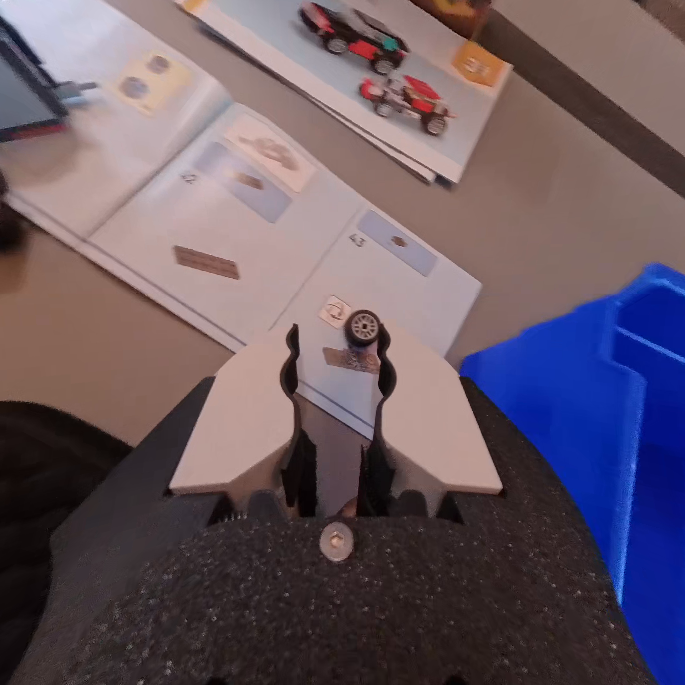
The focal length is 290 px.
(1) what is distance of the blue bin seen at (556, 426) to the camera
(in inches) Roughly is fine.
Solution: Depth: 4 in.
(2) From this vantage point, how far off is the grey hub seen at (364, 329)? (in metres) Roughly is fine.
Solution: Somewhere near 0.16 m.
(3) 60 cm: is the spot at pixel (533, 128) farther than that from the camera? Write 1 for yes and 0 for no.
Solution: 0
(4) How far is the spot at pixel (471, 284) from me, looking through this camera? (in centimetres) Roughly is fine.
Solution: That's 19 cm.
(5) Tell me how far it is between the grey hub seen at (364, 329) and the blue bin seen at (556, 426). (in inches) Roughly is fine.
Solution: That's roughly 4 in.
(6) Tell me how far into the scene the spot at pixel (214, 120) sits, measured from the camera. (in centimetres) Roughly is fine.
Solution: Looks like 17 cm.
